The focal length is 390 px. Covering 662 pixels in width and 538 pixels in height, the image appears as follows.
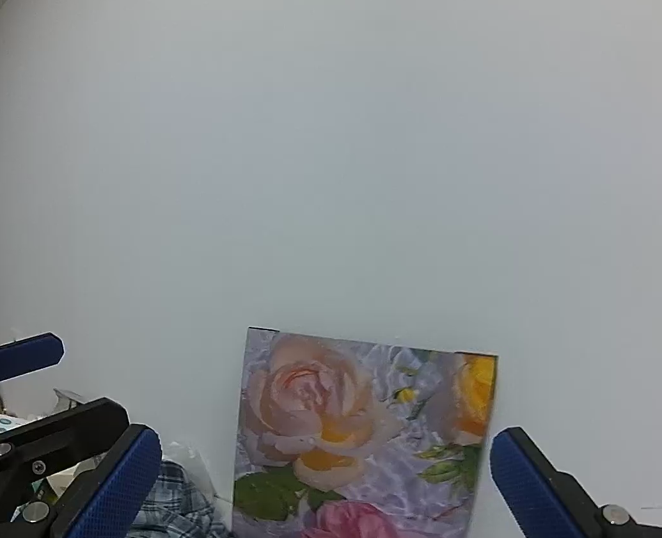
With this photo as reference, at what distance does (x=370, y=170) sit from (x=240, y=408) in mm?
323

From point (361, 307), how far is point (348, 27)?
35.4cm

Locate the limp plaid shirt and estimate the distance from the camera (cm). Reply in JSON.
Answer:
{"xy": [171, 534], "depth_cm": 37.9}

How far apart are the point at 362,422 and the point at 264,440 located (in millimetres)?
131

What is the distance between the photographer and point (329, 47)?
447 millimetres

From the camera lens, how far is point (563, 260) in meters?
0.35

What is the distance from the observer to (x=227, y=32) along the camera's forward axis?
0.51 m

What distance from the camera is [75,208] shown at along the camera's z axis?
0.66m

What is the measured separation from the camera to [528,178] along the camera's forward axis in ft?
1.18

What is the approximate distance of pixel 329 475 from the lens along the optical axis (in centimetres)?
39.0

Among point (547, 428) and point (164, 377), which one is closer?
point (547, 428)

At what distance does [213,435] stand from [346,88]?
504 millimetres

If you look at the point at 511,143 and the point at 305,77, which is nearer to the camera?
the point at 511,143

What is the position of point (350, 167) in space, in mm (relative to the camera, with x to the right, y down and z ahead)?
(22, -115, 435)

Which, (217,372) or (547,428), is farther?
(217,372)

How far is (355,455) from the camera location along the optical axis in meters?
0.38

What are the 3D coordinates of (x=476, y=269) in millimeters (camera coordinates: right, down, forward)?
(148, -2, 382)

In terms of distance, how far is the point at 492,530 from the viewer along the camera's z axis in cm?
36.7
